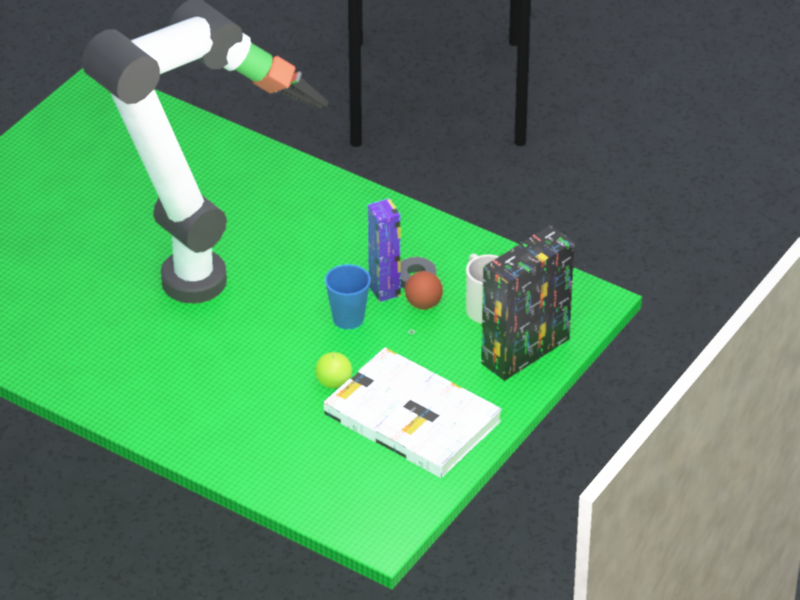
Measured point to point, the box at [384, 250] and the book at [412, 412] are 32 centimeters apart.
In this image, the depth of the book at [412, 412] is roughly 483 centimeters.
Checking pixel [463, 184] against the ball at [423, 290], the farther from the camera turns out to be pixel [463, 184].
